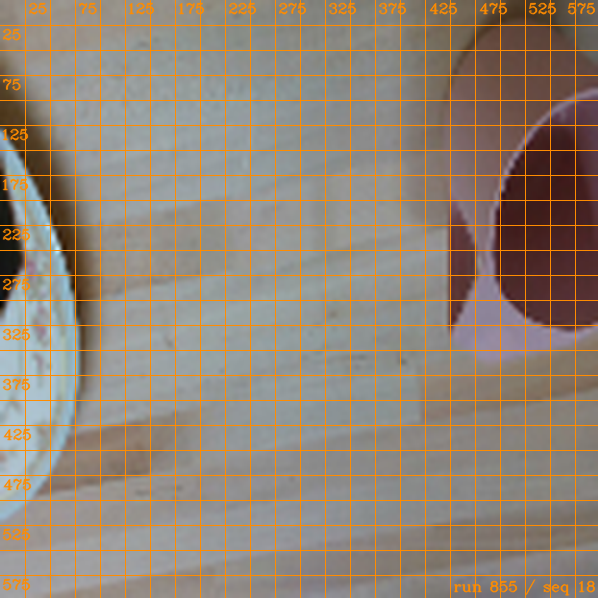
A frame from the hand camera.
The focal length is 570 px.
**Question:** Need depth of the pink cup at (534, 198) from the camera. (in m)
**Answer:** approximately 0.328 m

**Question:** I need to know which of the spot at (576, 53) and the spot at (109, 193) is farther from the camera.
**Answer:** the spot at (109, 193)

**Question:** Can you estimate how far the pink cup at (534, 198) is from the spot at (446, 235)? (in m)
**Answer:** approximately 0.052 m

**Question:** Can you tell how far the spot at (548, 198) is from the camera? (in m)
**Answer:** approximately 0.322 m

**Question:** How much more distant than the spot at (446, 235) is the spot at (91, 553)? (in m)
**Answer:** approximately 0.095 m

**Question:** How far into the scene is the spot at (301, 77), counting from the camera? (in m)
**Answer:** approximately 0.321 m

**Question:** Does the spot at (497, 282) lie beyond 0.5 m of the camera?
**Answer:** nope

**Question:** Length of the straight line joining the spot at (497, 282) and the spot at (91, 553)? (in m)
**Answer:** approximately 0.346 m

